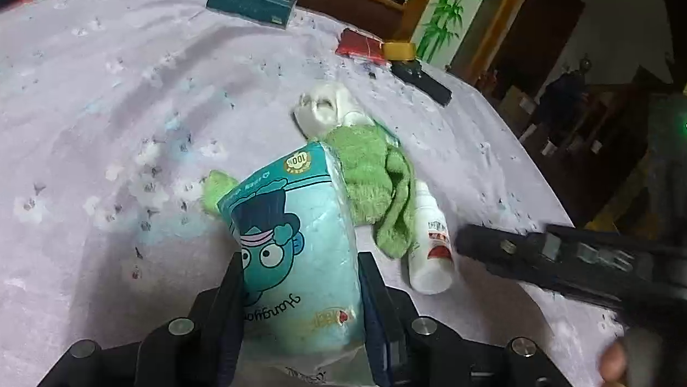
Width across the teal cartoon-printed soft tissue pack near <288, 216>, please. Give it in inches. 1.5 inches
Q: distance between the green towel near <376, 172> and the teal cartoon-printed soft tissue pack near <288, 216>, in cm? 10.9 centimetres
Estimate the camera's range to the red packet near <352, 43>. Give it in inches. 22.6 inches
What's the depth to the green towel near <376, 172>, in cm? 20.8 centimetres
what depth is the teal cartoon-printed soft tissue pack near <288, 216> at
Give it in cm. 11.3 centimetres
